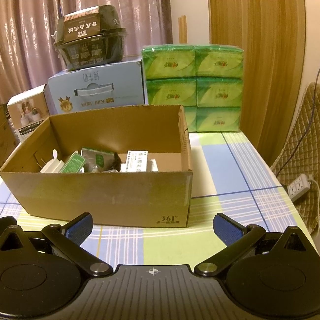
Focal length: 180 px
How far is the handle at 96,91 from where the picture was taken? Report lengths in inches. 17.9 in.
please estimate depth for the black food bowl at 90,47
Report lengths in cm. 38.5 cm.
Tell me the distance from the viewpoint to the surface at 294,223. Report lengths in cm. 26.9 cm.
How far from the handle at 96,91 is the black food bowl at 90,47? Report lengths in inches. 5.0 in.
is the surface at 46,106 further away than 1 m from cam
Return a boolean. False
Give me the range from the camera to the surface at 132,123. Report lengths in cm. 40.5 cm.
